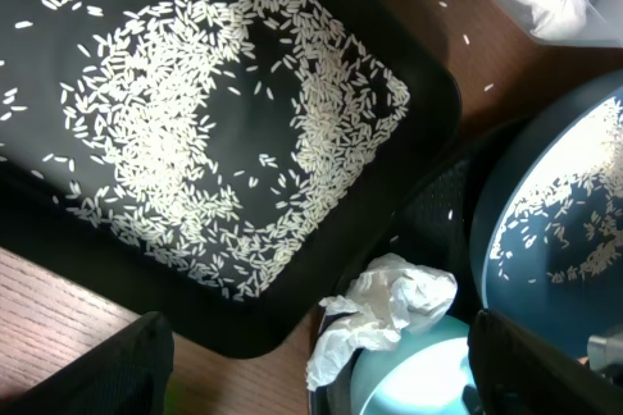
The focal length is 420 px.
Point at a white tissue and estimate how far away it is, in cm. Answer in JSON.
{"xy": [400, 295], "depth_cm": 24.0}
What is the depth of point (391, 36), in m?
0.22
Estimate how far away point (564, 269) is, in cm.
30.2
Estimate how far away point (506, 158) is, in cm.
24.2
